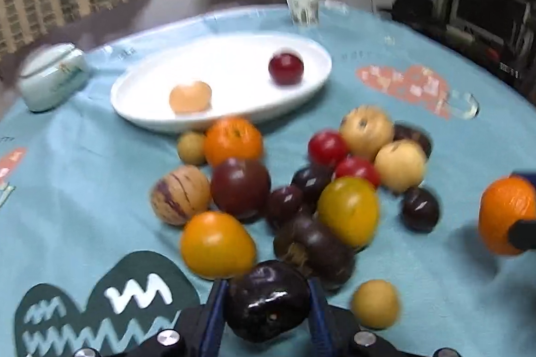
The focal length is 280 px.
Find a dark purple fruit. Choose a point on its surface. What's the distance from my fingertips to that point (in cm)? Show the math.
Where the fingertips would meet: pixel (264, 286), depth ≈ 13.1 cm
Dark purple fruit: pixel (268, 307), depth ≈ 10.4 cm
Forward = object depth − fingertip depth = 10.4 − 13.1 = -2.7 cm
Right of the fingertips ≈ 0.1 cm
Down from the fingertips ≈ 0.2 cm
Total distance = √(forward² + right² + down²) = √((-2.7)² + 0.1² + 0.2²) = 2.7 cm
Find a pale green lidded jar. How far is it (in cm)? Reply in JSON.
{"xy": [54, 77], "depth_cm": 31.4}
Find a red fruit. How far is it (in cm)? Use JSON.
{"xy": [286, 68], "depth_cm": 27.2}
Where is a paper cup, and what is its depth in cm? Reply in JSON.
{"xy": [303, 6], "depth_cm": 44.8}
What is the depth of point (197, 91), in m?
0.252
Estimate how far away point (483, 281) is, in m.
0.143
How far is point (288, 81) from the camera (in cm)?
28.2
